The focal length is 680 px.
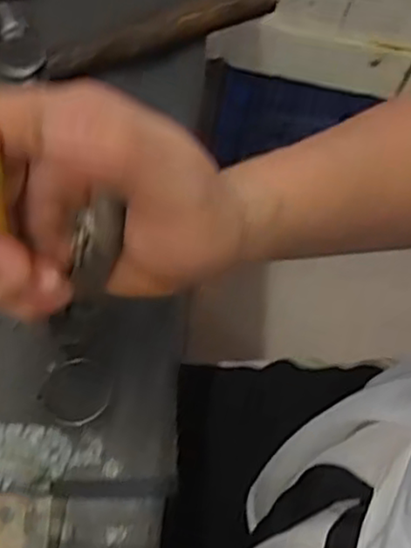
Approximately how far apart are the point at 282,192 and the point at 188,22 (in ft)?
0.575

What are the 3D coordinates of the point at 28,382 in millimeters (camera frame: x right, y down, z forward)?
(-88, 54, 324)

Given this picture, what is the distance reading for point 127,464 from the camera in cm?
30.5

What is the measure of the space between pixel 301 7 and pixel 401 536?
786mm

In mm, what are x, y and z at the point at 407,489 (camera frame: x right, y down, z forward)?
(71, 78, 246)

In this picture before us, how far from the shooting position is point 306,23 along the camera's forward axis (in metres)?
0.922

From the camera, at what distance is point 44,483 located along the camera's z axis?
0.981ft

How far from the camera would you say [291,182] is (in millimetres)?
278

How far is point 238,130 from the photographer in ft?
3.688

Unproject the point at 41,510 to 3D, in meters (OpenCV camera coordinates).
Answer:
(-0.074, 0.108, 0.290)

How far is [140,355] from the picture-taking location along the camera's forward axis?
1.091ft

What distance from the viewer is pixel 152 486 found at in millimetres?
301

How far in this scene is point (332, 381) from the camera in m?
0.485

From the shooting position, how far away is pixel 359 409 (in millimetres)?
397

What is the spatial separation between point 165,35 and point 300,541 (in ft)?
0.947
